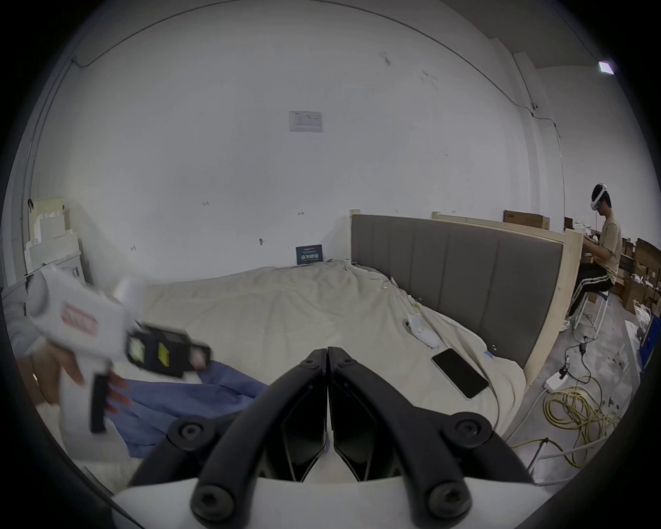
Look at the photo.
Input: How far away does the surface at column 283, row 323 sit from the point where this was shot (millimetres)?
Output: 589
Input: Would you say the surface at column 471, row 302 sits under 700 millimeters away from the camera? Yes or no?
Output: Yes
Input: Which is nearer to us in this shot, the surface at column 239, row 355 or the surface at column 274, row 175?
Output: surface at column 239, row 355
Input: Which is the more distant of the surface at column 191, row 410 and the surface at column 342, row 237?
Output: surface at column 342, row 237
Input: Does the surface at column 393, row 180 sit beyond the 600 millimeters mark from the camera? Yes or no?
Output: Yes
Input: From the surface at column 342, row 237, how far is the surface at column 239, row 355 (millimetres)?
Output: 1054
